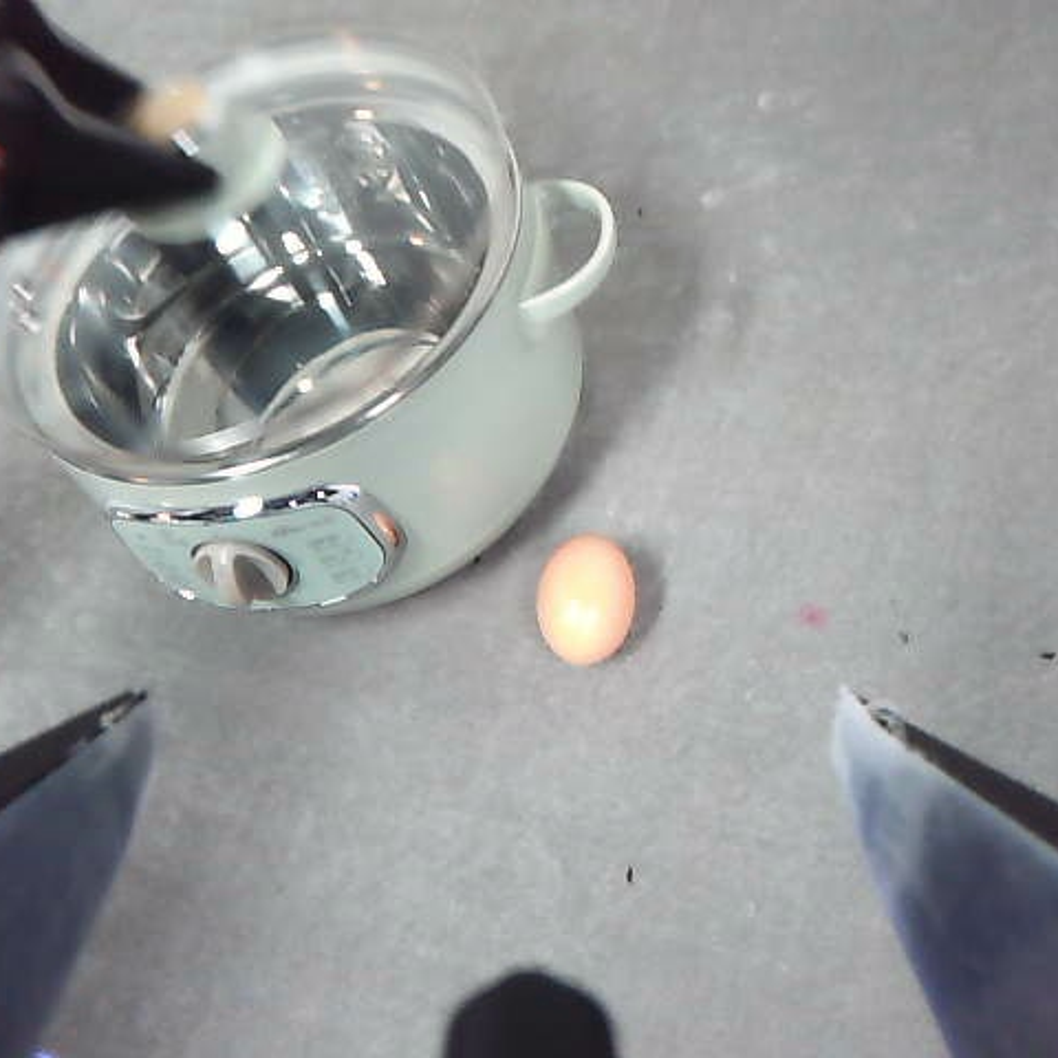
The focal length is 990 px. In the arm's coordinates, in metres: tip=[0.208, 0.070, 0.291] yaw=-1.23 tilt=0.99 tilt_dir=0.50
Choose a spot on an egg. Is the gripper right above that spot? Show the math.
Egg: at (587, 598)
Going straight down, the gripper lands at: (689, 1030)
Error right in the image ~ -0.025 m
Error up in the image ~ 0.156 m
Image right, in the arm's axes = (cos(yaw), sin(yaw)) = (cos(-1.23), sin(-1.23)) = (0.334, -0.942)
Image up, in the arm's axes = (-sin(yaw), cos(yaw)) = (0.942, 0.334)
Move = error right * image right + error up * image up = -0.025 * (0.334, -0.942) + 0.156 * (0.942, 0.334) = (0.139, 0.076) m
Goal = tip + move = (0.208, 0.070) + (0.139, 0.076) = (0.347, 0.146) m
Distance to move = sqrt(0.139**2 + 0.076**2) = 0.158 m
Lined up (within 0.02 m)? 0.158 >= 0.02, so no
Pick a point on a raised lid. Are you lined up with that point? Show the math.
Raised lid: at (349, 221)
Going straight down, the gripper lands at: (689, 1030)
Error right in the image ~ -0.130 m
Error up in the image ~ 0.353 m
Image right, in the arm's axes = (cos(yaw), sin(yaw)) = (cos(-1.23), sin(-1.23)) = (0.334, -0.942)
Image up, in the arm's axes = (-sin(yaw), cos(yaw)) = (0.942, 0.334)
Move = error right * image right + error up * image up = -0.130 * (0.334, -0.942) + 0.353 * (0.942, 0.334) = (0.289, 0.240) m
Goal = tip + move = (0.208, 0.070) + (0.289, 0.240) = (0.497, 0.310) m
Distance to move = sqrt(0.289**2 + 0.240**2) = 0.376 m
Lined up (within 0.02 m)? 0.376 >= 0.02, so no
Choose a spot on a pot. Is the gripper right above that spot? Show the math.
Pot: at (459, 472)
Going straight down, the gripper lands at: (689, 1030)
Error right in the image ~ -0.070 m
Error up in the image ~ 0.197 m
Image right, in the arm's axes = (cos(yaw), sin(yaw)) = (cos(-1.23), sin(-1.23)) = (0.334, -0.942)
Image up, in the arm's axes = (-sin(yaw), cos(yaw)) = (0.942, 0.334)
Move = error right * image right + error up * image up = -0.070 * (0.334, -0.942) + 0.197 * (0.942, 0.334) = (0.162, 0.132) m
Goal = tip + move = (0.208, 0.070) + (0.162, 0.132) = (0.370, 0.202) m
Distance to move = sqrt(0.162**2 + 0.132**2) = 0.209 m
Lined up (within 0.02 m)? 0.209 >= 0.02, so no
